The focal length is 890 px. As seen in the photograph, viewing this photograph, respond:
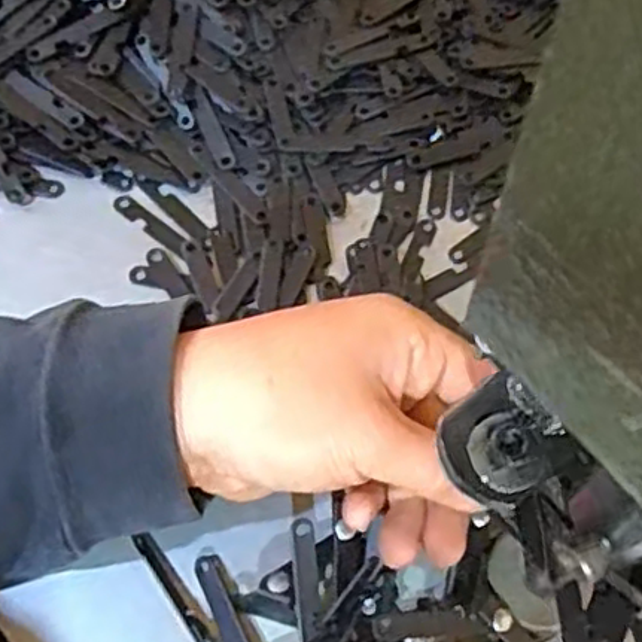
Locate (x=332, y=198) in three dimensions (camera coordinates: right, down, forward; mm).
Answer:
(6, -54, 398)

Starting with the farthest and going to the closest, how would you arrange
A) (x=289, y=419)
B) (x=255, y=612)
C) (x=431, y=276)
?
(x=431, y=276) > (x=255, y=612) > (x=289, y=419)

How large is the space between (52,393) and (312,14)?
238 millimetres

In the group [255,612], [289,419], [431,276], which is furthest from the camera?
[431,276]

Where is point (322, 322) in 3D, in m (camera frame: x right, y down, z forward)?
(0.001, 0.000, 0.289)

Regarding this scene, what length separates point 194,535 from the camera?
1.126ft

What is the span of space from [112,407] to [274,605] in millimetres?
106

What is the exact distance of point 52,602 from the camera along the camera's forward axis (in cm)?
33.6

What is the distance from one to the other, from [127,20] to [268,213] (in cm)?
11.5

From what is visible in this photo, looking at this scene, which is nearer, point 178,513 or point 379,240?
point 178,513

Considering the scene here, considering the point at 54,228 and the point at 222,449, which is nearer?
the point at 222,449

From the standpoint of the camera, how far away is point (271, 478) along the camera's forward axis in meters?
0.28

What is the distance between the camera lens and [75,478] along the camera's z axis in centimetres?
27.4

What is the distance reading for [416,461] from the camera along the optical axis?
28.0 cm

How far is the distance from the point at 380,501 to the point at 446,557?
2.9cm

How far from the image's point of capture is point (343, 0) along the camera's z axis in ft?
1.40

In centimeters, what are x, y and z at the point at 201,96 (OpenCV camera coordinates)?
(-5.2, -10.2, 41.5)

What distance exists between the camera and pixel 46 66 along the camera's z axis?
0.42 meters

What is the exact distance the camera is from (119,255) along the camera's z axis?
39.2 centimetres

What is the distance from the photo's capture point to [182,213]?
398mm

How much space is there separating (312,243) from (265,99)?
0.07 metres

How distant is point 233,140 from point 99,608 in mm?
200
